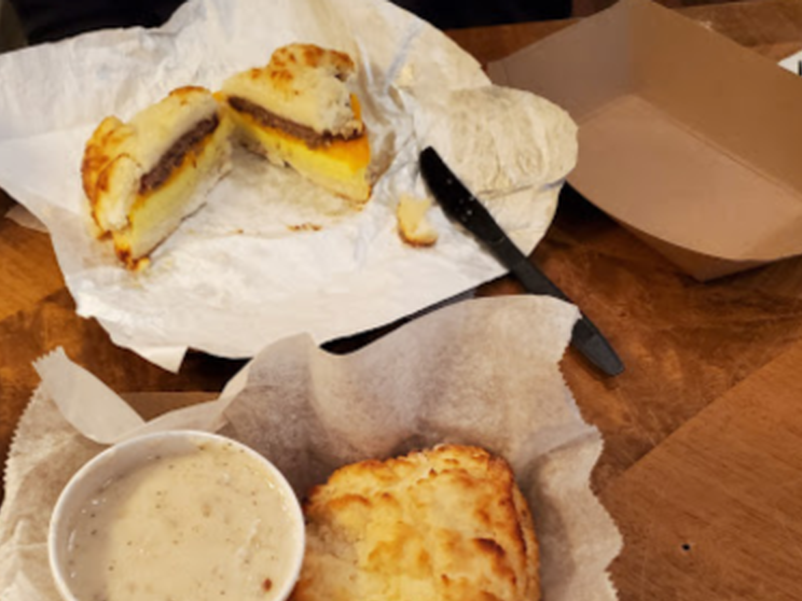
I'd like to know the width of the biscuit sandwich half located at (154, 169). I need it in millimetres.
94 mm
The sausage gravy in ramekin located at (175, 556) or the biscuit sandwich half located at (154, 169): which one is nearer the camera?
the sausage gravy in ramekin
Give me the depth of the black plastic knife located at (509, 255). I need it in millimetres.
643 mm
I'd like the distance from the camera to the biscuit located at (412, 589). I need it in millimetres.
463 mm
